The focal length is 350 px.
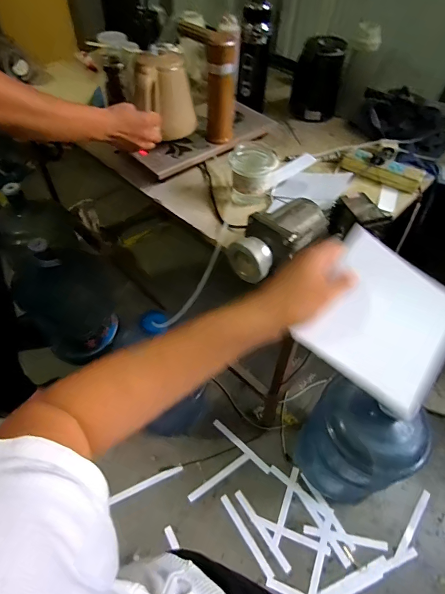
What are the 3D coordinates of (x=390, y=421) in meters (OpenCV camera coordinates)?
(0.371, 0.275, 0.768)

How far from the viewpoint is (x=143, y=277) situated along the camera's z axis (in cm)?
145.7

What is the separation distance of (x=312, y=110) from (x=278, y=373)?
76.3cm

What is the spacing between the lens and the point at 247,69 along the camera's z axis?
0.867 meters

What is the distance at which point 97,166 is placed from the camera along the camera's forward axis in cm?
138.6

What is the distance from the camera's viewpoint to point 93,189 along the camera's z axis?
1454mm

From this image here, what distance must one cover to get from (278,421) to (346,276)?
0.863 m

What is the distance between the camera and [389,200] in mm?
738

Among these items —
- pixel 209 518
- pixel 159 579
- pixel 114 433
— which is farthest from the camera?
pixel 209 518

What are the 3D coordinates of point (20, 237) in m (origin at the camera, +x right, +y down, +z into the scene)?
(-0.629, -0.185, 1.086)

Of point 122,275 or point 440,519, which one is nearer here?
point 440,519

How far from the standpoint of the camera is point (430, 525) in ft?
3.069

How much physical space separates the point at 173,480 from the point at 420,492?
0.695 metres

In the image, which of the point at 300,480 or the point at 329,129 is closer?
the point at 329,129

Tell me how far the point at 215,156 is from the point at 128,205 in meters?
0.877

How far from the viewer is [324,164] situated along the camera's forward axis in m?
0.814

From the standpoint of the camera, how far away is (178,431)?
1114mm

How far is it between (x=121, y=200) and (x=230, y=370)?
91.4cm

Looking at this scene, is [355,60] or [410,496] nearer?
[355,60]

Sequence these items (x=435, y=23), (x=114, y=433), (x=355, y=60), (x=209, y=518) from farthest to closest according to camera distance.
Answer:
(x=435, y=23), (x=209, y=518), (x=355, y=60), (x=114, y=433)

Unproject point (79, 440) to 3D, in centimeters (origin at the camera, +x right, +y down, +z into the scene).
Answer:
(-12.0, 12.0, 29.2)

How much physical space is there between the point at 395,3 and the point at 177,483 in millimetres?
1606

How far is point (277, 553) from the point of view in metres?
0.907
